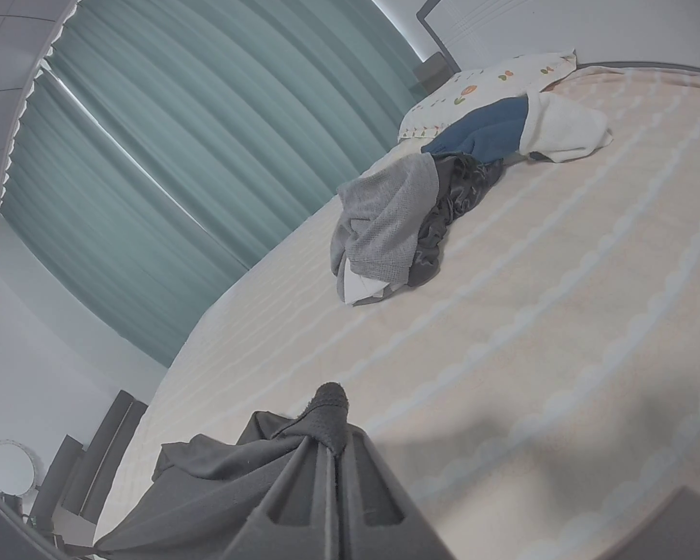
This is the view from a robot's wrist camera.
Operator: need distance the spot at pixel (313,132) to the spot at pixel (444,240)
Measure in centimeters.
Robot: 130.4 cm
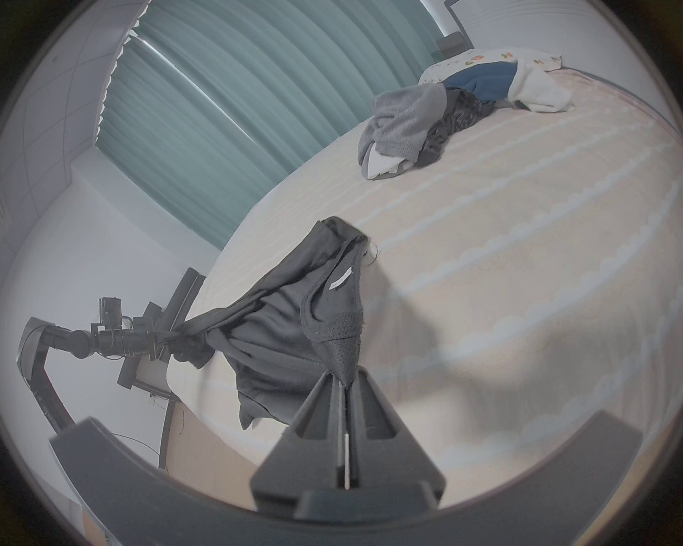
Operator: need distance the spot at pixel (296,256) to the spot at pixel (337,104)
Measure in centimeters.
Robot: 146.5 cm
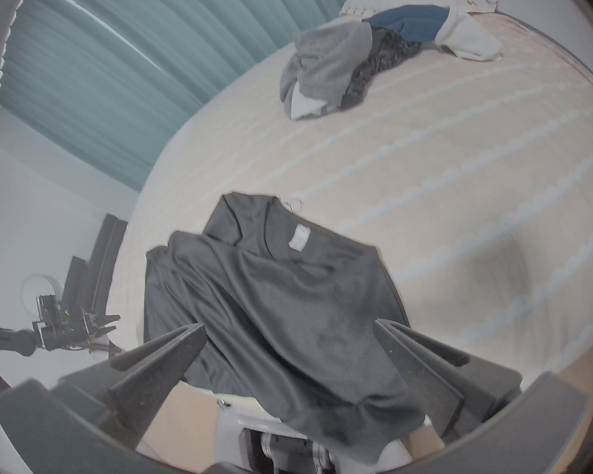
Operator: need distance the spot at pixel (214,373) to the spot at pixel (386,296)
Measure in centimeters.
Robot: 26.6 cm
